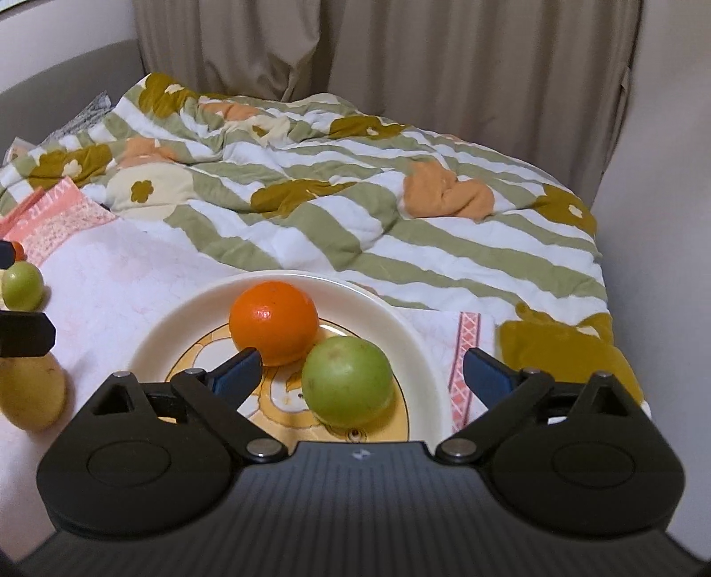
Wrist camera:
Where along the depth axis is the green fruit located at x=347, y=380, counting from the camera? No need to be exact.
0.17 m

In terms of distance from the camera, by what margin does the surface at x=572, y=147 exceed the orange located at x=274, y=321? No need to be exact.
0.80 m

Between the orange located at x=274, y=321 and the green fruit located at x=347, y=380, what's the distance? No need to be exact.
0.06 m

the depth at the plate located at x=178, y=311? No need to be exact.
0.20 m

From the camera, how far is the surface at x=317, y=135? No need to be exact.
0.95 m

